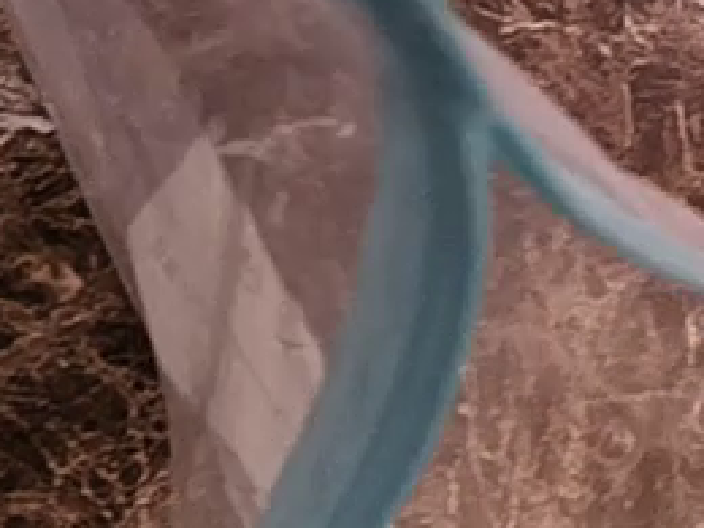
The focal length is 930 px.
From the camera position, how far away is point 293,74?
33.5cm

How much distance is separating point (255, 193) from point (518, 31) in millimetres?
182

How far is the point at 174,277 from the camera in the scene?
0.27 metres

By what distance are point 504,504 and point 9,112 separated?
219 millimetres

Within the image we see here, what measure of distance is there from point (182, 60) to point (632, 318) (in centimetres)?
22.7

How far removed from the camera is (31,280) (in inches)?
9.55

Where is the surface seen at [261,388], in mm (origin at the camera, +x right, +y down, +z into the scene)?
(-27, 38, 283)

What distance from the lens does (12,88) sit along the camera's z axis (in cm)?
25.5

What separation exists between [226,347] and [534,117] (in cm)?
19.6

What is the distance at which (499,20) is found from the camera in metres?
0.42

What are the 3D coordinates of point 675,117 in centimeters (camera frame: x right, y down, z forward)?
(18.1, -7.7, 49.3)

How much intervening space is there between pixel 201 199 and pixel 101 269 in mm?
48

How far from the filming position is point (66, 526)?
22.8cm

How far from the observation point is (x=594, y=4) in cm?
48.0

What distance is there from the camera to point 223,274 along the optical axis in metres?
0.29

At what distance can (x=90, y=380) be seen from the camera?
0.24m

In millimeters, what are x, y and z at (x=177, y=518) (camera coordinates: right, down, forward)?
(-47, 71, 248)
